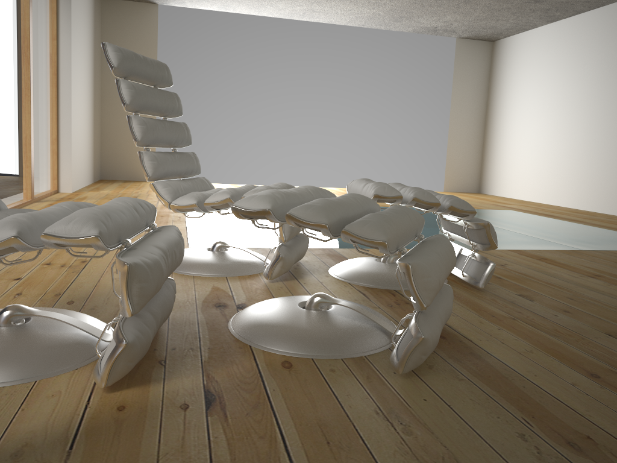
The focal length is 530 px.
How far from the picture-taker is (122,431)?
1034mm

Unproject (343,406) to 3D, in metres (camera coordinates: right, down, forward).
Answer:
(0.08, 0.42, 1.18)

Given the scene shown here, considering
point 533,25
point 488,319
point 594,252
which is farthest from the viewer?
point 533,25

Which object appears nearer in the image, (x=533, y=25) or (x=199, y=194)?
(x=199, y=194)

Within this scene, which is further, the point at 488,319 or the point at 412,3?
the point at 412,3

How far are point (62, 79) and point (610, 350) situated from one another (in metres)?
5.29

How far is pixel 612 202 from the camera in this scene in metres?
6.19

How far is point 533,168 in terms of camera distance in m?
7.58

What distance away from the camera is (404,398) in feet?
4.07

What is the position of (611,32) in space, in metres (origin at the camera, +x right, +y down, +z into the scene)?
(3.55, -2.14, 6.27)

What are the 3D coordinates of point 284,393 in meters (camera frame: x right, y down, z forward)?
(-0.06, 0.41, 1.23)

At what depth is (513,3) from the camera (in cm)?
646

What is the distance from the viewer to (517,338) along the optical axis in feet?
5.58

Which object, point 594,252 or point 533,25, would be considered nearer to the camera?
point 594,252

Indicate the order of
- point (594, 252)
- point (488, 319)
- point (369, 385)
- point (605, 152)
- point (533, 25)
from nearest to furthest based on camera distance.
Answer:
point (369, 385) → point (488, 319) → point (594, 252) → point (605, 152) → point (533, 25)

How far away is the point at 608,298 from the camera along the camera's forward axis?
227 cm

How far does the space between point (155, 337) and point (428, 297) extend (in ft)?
2.59

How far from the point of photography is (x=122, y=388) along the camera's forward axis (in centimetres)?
121

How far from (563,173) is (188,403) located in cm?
691

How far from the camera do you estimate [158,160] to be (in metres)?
2.33

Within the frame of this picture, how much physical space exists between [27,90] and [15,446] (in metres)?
4.06

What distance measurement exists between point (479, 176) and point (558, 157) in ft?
6.10

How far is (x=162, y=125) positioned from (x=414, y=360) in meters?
1.65
